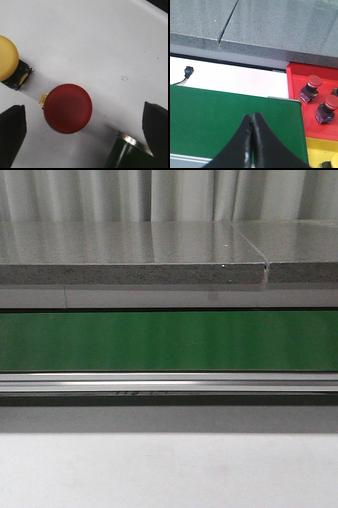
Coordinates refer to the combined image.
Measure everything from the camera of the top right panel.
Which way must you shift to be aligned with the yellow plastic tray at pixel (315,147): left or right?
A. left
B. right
B.
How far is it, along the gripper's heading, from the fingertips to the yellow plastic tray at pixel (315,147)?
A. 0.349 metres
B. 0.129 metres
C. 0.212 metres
C.
